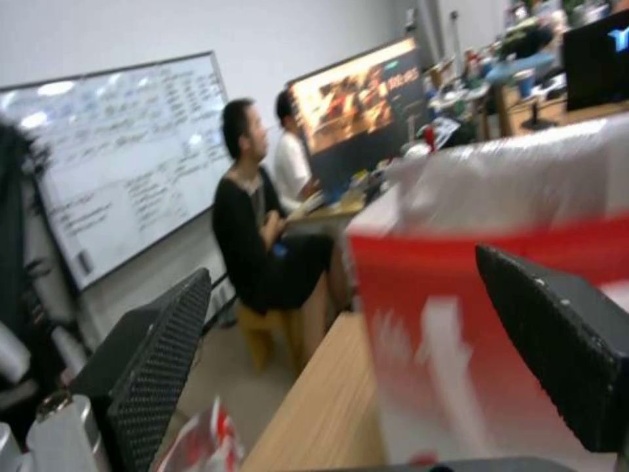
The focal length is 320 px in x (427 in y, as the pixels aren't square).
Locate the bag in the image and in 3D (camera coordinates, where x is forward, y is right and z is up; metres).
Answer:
(452, 282), at (0.255, 0.112, -0.026)

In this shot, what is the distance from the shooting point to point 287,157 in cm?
213.0

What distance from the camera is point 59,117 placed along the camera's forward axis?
1858mm

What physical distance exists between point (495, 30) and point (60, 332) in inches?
215.11

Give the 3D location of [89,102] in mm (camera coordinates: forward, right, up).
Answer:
(1975, -1398, 639)

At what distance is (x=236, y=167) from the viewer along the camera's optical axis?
69.91 inches

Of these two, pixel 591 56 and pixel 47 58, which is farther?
pixel 47 58

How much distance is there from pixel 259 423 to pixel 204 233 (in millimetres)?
1428

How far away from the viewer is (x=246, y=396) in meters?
1.989

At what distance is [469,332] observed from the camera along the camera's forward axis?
0.263 meters

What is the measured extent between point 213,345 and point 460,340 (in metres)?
2.602

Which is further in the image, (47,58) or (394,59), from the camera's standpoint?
(47,58)

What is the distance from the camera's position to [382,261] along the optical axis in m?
0.299

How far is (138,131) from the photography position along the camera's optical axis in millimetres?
2191

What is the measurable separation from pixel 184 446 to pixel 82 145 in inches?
59.12

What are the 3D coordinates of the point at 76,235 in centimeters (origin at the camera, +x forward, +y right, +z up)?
(188.3, -141.0, 1.4)

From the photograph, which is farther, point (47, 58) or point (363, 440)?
point (47, 58)

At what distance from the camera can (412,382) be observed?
0.322m
